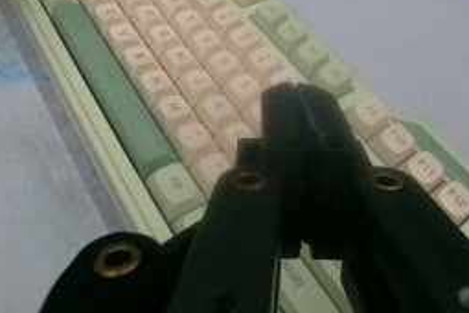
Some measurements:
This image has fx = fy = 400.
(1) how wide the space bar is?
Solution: 1.7 centimeters
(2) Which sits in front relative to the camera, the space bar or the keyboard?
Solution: the space bar
